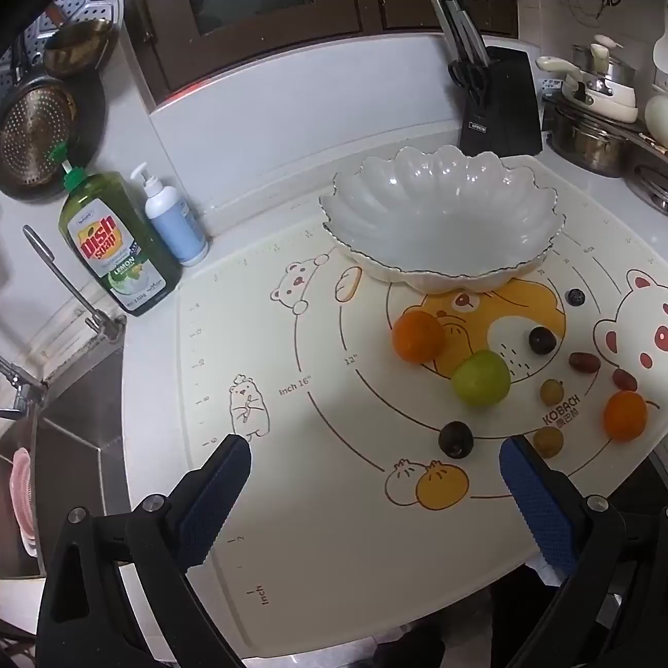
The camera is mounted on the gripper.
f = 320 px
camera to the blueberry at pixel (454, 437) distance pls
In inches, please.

8.9 inches

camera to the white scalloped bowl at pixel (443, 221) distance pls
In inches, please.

15.1 inches

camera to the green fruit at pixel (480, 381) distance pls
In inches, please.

9.0 inches

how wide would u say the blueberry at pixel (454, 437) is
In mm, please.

27 millimeters

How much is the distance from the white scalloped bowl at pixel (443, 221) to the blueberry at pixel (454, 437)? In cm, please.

28.3 centimeters

